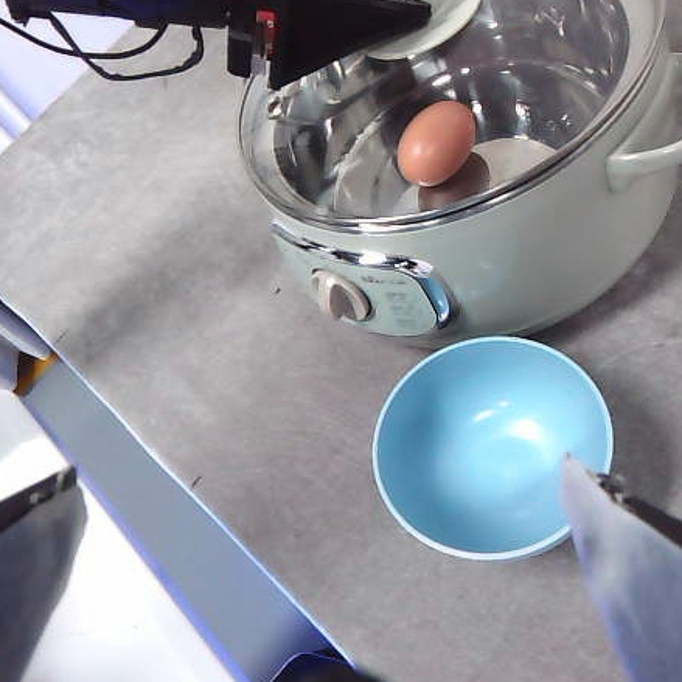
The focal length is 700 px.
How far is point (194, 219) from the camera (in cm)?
62.1
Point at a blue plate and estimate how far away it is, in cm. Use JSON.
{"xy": [491, 446], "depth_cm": 39.8}
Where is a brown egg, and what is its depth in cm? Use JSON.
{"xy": [438, 142], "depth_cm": 43.0}
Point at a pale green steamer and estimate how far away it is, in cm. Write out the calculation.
Pixel: (530, 275)
Edges: (289, 264), (668, 48)
Size in the image = √((668 - 289)² + (264 - 48)²) = 436 px
Physical size ≈ 21.8 cm
Distance = focal length · physical size / size in the image = 700 · 21.8 / 436 = 35.0 cm
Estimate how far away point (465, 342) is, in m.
0.381
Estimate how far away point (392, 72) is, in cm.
45.4
